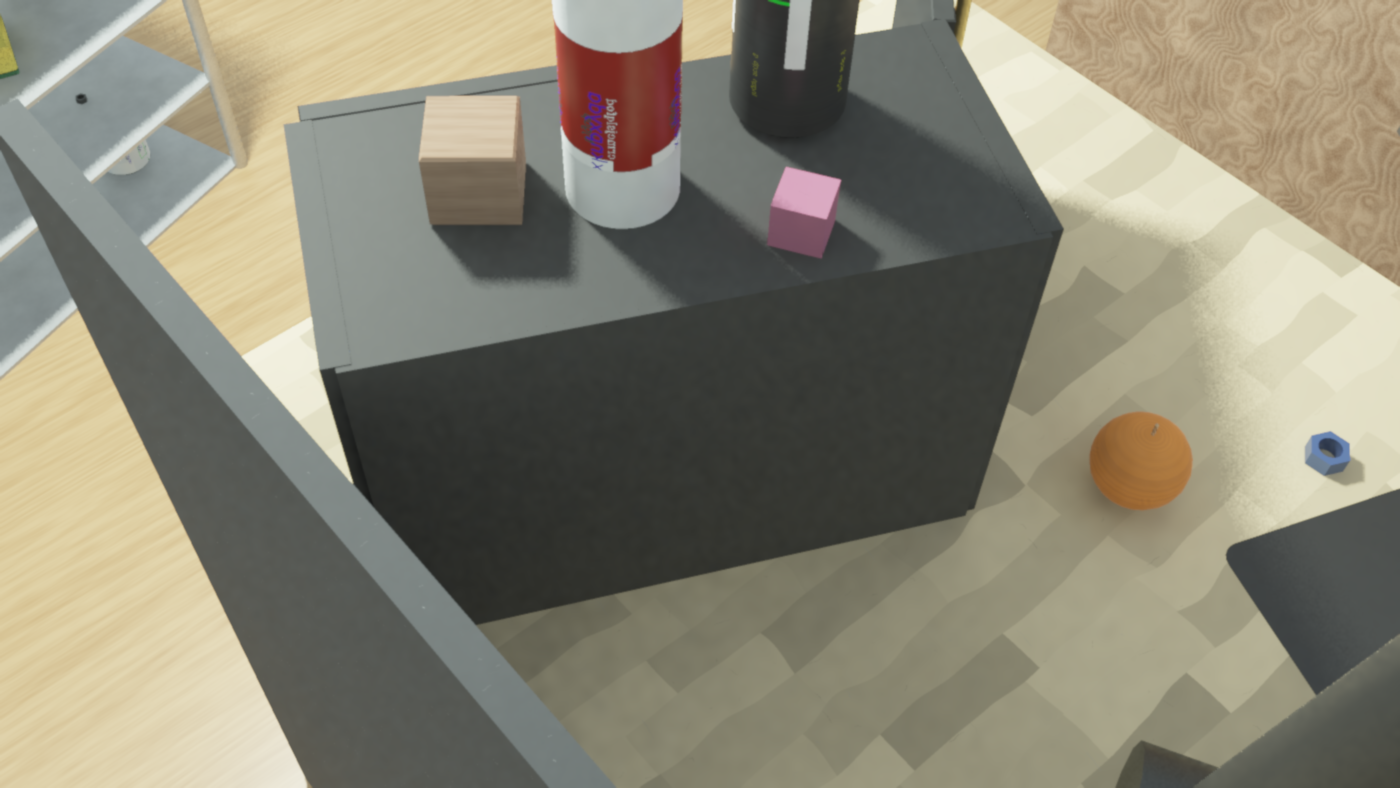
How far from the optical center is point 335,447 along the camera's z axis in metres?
0.994

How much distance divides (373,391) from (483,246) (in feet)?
0.308

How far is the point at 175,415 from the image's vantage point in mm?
837

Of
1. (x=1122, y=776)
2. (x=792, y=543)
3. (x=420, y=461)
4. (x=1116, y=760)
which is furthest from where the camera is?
(x=792, y=543)

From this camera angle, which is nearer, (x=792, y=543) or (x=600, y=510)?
(x=600, y=510)

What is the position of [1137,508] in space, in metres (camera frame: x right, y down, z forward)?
(0.285, 0.074, 0.957)

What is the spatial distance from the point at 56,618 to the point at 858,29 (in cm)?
107.9

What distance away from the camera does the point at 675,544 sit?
90.3cm

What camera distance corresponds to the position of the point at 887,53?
2.763ft

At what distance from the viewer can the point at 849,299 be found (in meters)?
0.755

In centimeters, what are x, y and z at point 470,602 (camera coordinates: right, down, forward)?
(-13.9, 12.7, 89.3)

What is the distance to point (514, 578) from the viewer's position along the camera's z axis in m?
0.884

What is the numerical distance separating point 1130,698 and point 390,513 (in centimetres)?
45.8

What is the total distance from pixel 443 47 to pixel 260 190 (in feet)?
1.237

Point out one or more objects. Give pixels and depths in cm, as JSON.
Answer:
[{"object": "block", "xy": [803, 212], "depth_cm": 72.5}]

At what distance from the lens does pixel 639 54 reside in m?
0.666

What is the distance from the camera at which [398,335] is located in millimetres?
709

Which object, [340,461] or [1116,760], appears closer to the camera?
[1116,760]
